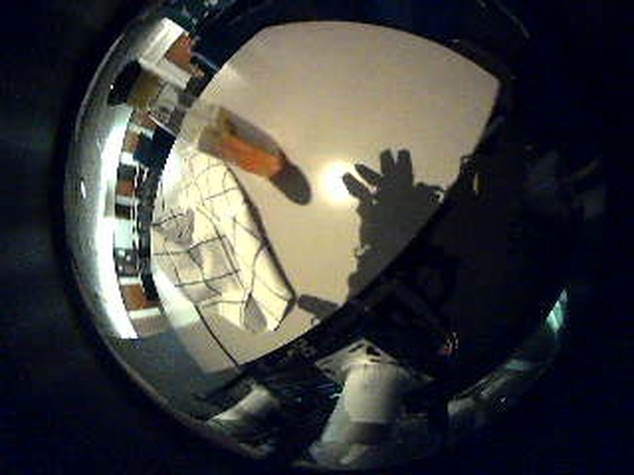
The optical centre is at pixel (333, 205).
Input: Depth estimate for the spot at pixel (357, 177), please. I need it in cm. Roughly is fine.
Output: Roughly 16 centimetres
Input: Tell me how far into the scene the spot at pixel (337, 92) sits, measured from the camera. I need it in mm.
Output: Roughly 187 millimetres
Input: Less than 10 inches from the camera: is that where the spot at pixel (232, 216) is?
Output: Yes
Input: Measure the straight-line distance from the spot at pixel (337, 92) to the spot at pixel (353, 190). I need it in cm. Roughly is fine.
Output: Roughly 15 centimetres
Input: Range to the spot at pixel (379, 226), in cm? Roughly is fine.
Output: Roughly 15 centimetres
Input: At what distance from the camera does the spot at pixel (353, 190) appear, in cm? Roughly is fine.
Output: Roughly 16 centimetres
